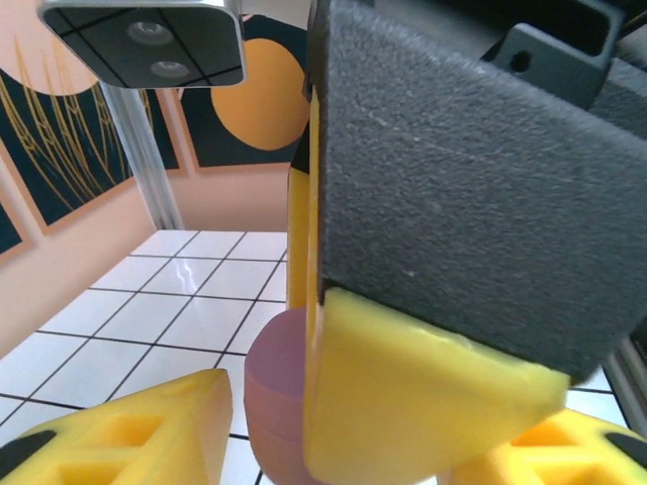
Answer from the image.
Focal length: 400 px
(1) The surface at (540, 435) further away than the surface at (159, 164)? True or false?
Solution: False.
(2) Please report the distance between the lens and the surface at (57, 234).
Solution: 60.7cm.
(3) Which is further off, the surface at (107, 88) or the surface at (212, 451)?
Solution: The surface at (107, 88).
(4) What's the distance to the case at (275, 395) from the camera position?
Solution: 8.0cm.
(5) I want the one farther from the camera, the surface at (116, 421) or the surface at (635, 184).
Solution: The surface at (116, 421).
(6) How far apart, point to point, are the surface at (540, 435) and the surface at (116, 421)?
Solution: 7.1cm.
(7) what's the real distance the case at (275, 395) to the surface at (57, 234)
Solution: 66.1cm.
